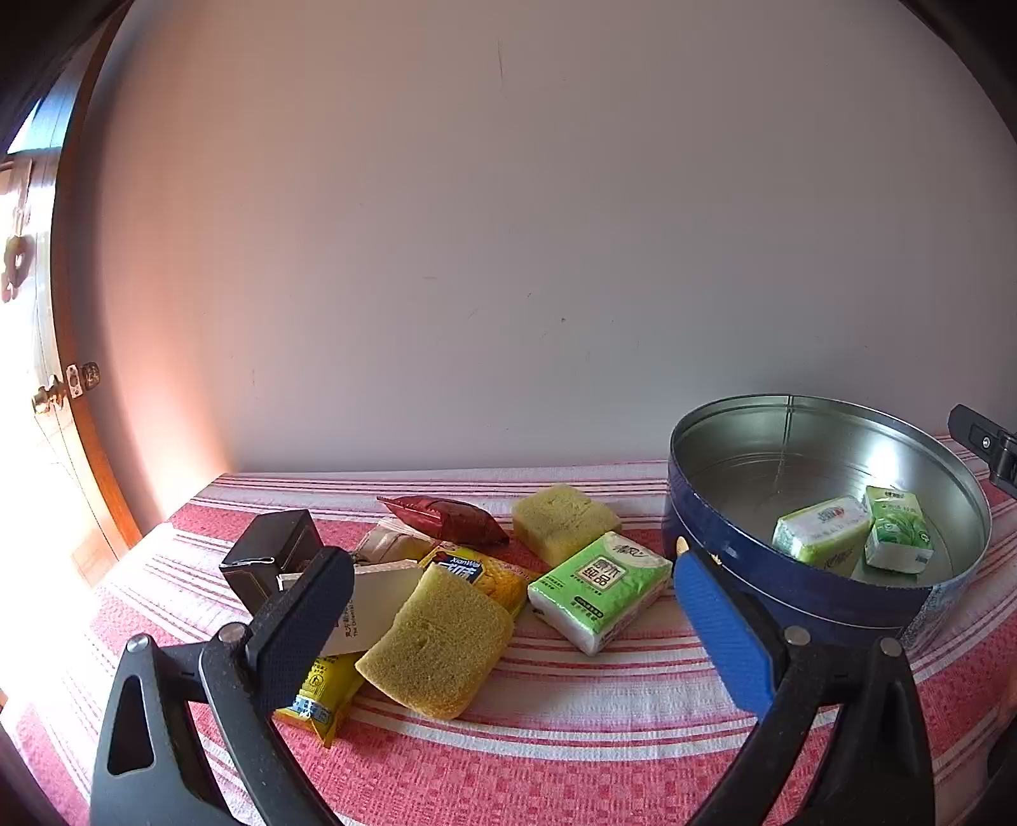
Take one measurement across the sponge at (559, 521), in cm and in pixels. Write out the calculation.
Real size ≈ 5.8 cm
Edge pixels: (521, 543), (596, 501)
Size in pixels = √((596 − 521)² + (543 − 501)²) = 86 px
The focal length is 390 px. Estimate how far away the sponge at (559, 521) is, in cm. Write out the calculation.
Distance = focal length × real size / size in pixels = 390 × 5.8 / 86 = 26.3 cm
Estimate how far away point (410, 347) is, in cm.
34.6
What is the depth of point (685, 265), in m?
0.281
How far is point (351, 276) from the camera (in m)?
0.328
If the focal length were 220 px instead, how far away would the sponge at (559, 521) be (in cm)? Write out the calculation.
Distance = focal length × real size / size in pixels = 220 × 5.8 / 86 = 14.8 cm
